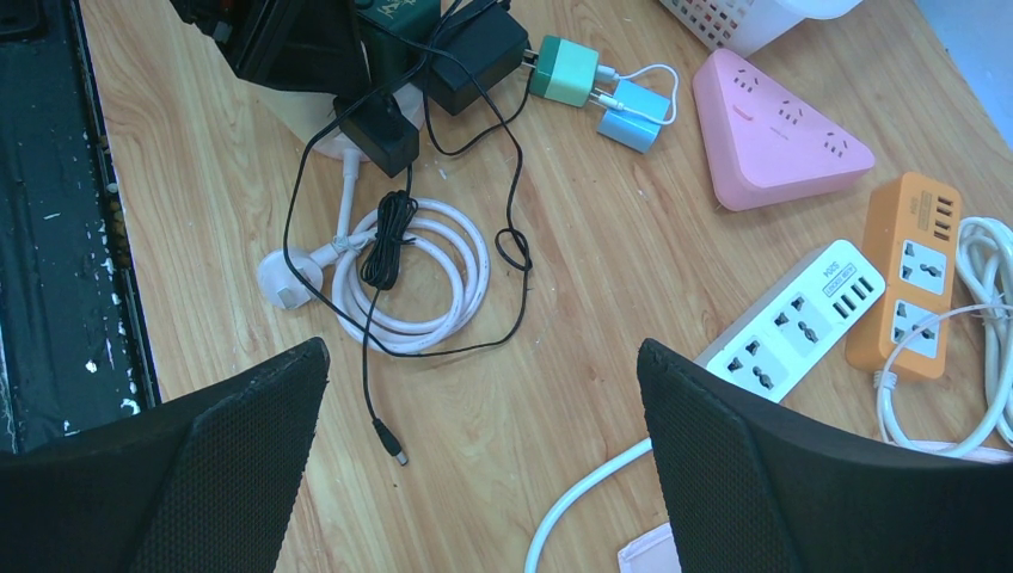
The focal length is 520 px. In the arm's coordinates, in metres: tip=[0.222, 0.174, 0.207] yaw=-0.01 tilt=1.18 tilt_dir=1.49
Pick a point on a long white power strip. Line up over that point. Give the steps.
Long white power strip: pixel (794, 316)
Spot straight below the gripper: (441, 404)
Error right in the picture ≈ 0.234 m
Error up in the picture ≈ 0.058 m
Picture right, in the arm's axes = (cos(yaw), sin(yaw)) = (cos(-0.01), sin(-0.01)) = (1.000, -0.010)
Picture up, in the arm's axes = (-sin(yaw), cos(yaw)) = (0.010, 1.000)
Move = error right · picture right + error up · picture up = 0.234 · (1.000, -0.010) + 0.058 · (0.010, 1.000) = (0.235, 0.056) m
Target = tip + move = (0.222, 0.174) + (0.235, 0.056) = (0.457, 0.230) m
Distance to move = √(0.235² + 0.056²) = 0.242 m
Lined up before moving (within 0.02 m)? 0.242 ≥ 0.02, so no
